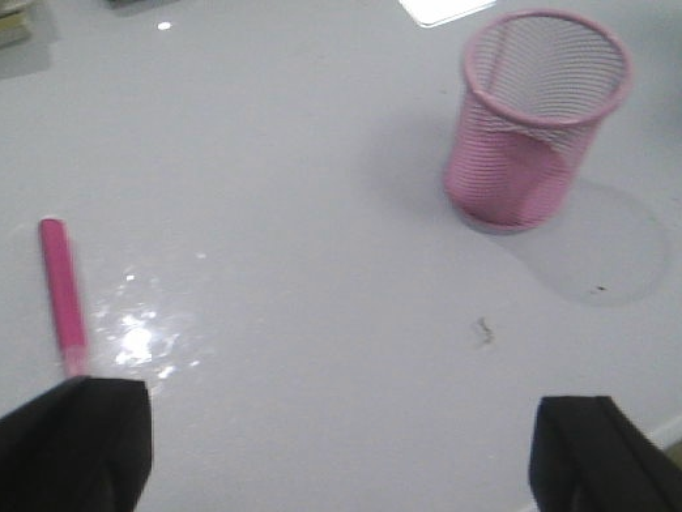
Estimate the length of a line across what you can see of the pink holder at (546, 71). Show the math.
Actual size ≈ 7.2 cm
Opposite edges: (461, 109), (595, 131)
Size in pixels = √((595 - 461)² + (131 - 109)²) = 136 px
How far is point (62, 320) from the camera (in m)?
0.369
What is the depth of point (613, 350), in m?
0.367
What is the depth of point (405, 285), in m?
0.391
